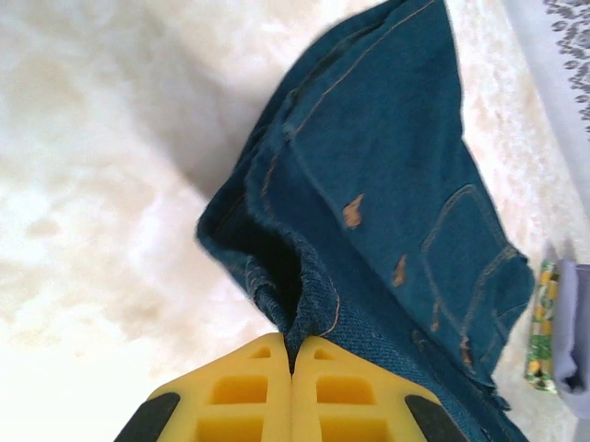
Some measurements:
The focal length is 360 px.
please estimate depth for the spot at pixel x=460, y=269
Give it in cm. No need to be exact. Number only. 39
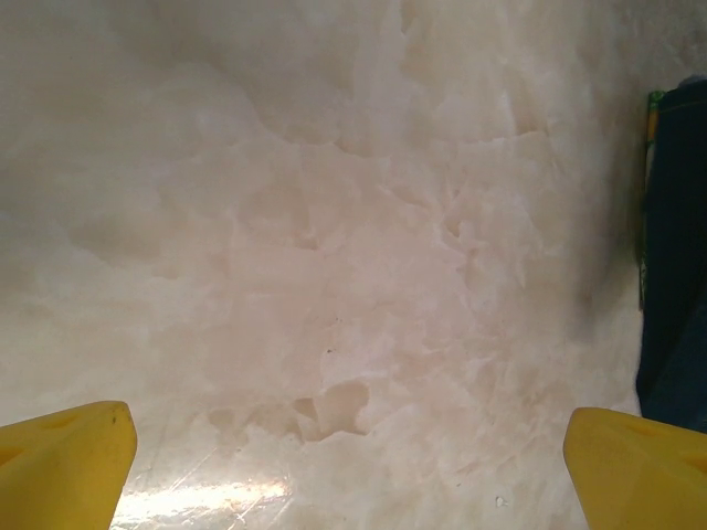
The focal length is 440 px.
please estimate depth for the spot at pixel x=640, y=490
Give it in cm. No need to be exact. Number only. 7
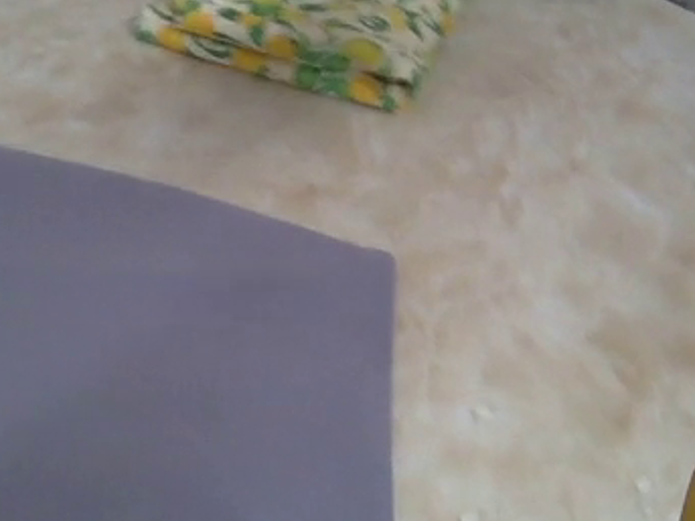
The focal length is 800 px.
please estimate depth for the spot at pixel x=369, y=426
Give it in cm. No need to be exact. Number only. 35
